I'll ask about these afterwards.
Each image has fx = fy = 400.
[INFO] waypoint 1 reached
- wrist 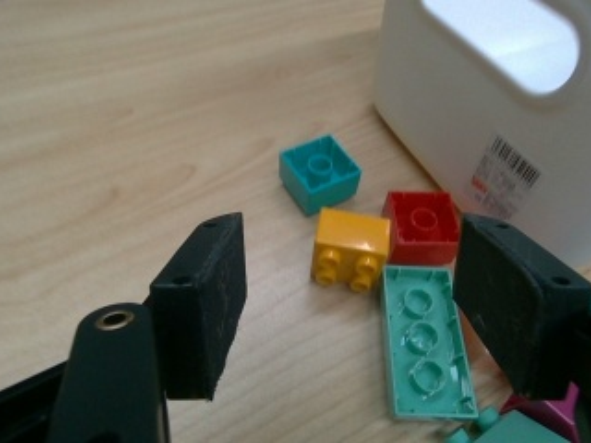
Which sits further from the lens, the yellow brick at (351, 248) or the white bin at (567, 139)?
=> The yellow brick is deeper.
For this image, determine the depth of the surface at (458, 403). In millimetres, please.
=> Estimated at 154 mm.
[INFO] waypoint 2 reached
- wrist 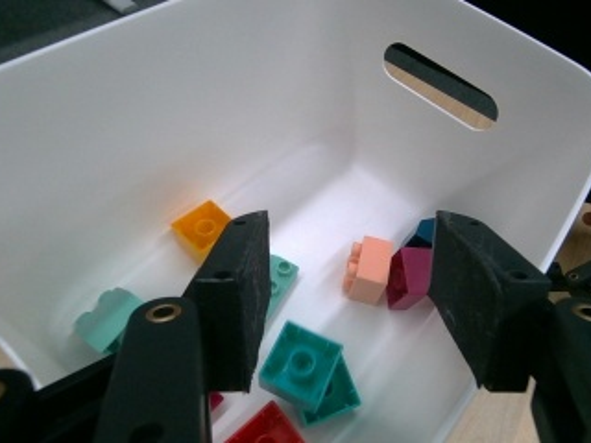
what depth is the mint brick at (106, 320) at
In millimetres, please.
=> Approximately 208 mm.
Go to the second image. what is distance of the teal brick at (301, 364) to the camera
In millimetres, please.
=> The camera is 210 mm from the teal brick at (301, 364).
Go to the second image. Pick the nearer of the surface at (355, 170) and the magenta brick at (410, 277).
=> That's the magenta brick at (410, 277).
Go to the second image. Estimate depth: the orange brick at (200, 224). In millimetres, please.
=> Roughly 258 mm from the viewpoint.
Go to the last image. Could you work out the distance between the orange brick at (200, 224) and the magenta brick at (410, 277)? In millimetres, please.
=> I get 136 mm.
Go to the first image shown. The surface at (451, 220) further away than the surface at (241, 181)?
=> no
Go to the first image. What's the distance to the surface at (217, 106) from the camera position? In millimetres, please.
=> About 263 mm from the camera.
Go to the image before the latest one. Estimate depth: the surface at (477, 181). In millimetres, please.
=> Depth: 185 mm.
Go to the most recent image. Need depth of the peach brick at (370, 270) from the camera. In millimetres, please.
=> Roughly 240 mm.
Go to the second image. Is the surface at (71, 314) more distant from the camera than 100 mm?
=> yes
